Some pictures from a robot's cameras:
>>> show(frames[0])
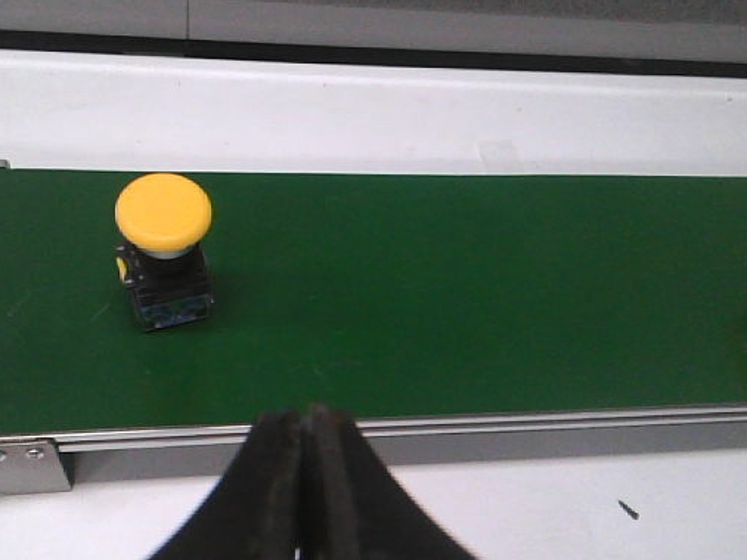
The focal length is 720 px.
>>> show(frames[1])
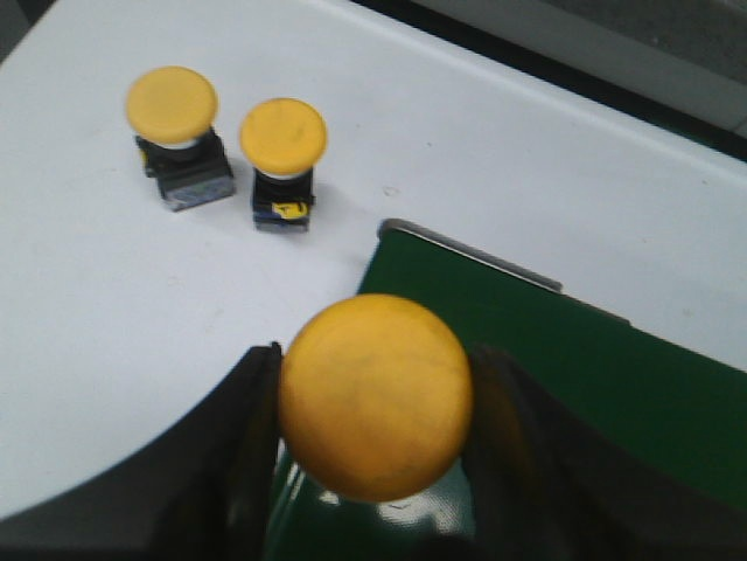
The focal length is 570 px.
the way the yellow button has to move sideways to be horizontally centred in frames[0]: right.
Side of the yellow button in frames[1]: left.
